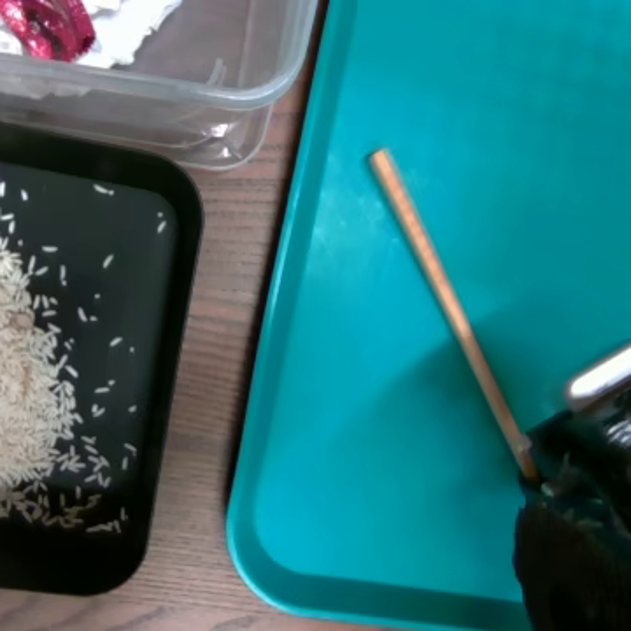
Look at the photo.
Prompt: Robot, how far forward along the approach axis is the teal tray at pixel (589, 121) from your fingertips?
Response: Around 235 millimeters forward.

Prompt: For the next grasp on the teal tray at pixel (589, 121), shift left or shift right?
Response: Right for the teal tray at pixel (589, 121).

